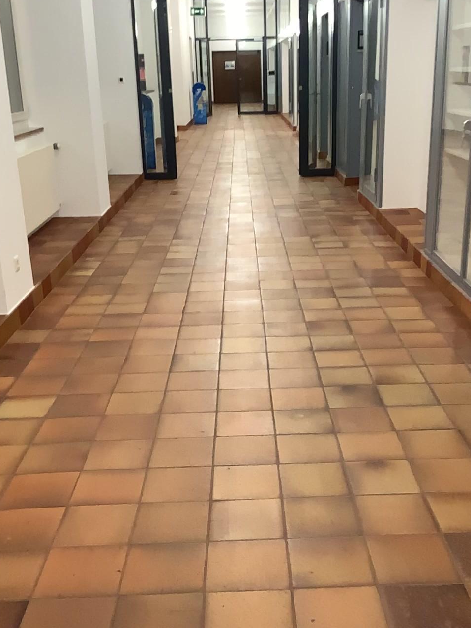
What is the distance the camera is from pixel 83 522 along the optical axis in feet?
8.51

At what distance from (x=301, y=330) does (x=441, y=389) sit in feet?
3.45

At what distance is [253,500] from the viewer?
270cm

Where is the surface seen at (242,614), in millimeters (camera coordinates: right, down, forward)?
(18, 824, 2115)

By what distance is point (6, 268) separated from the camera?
14.9ft

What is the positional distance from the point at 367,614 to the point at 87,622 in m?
0.76

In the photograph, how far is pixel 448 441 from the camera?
120 inches

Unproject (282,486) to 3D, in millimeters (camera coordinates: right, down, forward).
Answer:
(170, 616, 2786)

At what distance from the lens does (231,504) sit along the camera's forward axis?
2.68 meters

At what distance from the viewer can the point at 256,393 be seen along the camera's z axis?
11.8 ft

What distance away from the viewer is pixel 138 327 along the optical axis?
14.9 feet

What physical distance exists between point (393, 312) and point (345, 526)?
2312 mm

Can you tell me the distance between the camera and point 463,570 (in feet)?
7.41

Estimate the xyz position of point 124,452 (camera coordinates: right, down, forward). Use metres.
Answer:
(-0.44, 0.55, 3.08)

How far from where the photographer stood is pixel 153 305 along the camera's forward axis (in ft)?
16.2
